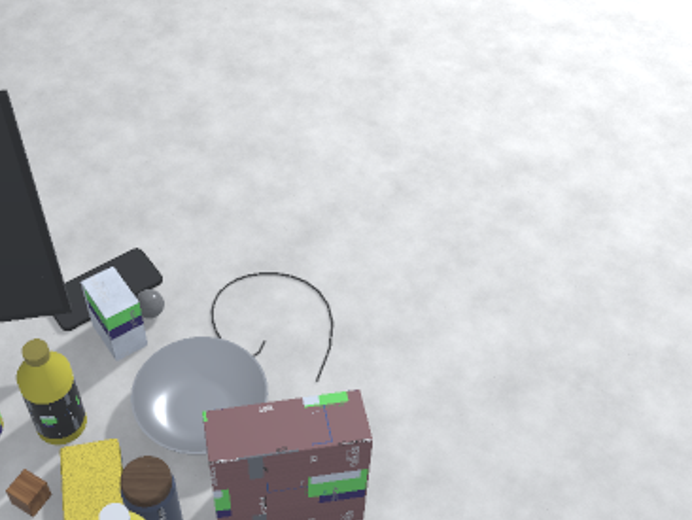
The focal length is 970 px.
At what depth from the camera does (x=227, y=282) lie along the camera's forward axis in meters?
1.340

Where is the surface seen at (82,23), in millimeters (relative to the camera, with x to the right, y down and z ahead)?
(-477, -428, 1712)

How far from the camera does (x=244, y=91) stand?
5.261ft

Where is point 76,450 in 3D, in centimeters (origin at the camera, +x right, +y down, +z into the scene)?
(-32.2, 22.9, 112.9)

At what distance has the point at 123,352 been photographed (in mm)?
1243

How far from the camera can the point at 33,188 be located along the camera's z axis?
1.028 metres

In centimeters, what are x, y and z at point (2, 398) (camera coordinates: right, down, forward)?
(-44.0, 17.8, 120.3)

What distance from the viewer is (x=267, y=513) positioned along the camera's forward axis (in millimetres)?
1061

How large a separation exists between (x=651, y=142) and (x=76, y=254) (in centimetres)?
89.5

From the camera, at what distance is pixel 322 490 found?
1.044 metres

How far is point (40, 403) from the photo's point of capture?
1.090 metres

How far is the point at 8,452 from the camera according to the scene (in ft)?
3.784

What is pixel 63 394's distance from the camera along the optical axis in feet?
3.596
